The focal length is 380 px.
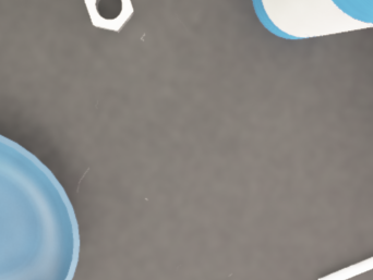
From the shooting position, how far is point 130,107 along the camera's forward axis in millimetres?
198

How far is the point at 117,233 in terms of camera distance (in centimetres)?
21.0

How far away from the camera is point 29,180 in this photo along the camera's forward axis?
0.629 feet

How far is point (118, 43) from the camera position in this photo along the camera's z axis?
0.628 ft

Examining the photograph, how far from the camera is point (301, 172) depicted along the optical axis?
0.21 metres

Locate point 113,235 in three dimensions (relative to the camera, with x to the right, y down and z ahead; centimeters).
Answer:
(-4.2, 5.5, 21.0)

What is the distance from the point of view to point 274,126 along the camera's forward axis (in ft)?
0.68

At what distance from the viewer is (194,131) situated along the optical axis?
0.667 feet

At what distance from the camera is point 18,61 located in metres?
0.19

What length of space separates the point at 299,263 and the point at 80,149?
0.15 meters

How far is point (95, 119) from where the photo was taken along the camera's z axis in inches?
7.76

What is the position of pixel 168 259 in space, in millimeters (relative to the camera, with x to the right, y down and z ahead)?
(-11, 71, 216)

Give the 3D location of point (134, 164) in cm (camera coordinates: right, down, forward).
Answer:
(-2.8, 1.3, 20.4)
